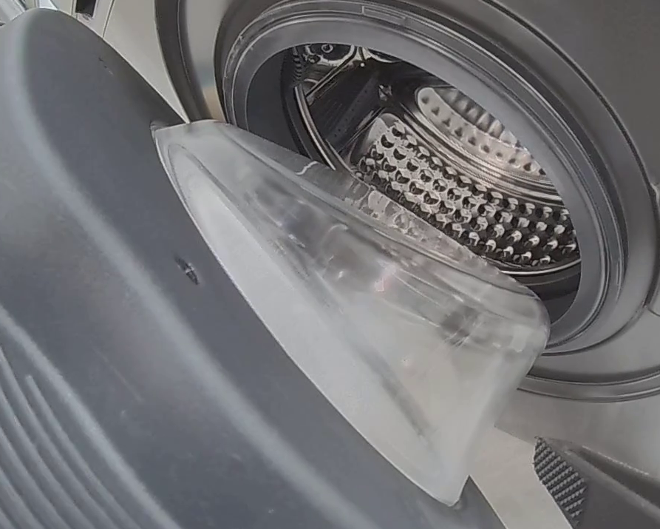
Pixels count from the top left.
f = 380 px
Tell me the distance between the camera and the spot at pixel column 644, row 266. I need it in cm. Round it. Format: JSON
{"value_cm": 15}
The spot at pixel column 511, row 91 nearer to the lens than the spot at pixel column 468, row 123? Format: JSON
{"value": true}
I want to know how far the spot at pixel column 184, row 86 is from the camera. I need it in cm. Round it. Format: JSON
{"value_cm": 31}
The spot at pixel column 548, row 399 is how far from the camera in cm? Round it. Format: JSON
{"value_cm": 32}
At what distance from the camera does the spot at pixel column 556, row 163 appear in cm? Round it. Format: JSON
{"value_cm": 14}
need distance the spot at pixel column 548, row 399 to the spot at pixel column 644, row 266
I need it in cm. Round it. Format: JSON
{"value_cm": 22}
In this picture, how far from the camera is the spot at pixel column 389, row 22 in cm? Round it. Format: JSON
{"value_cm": 14}
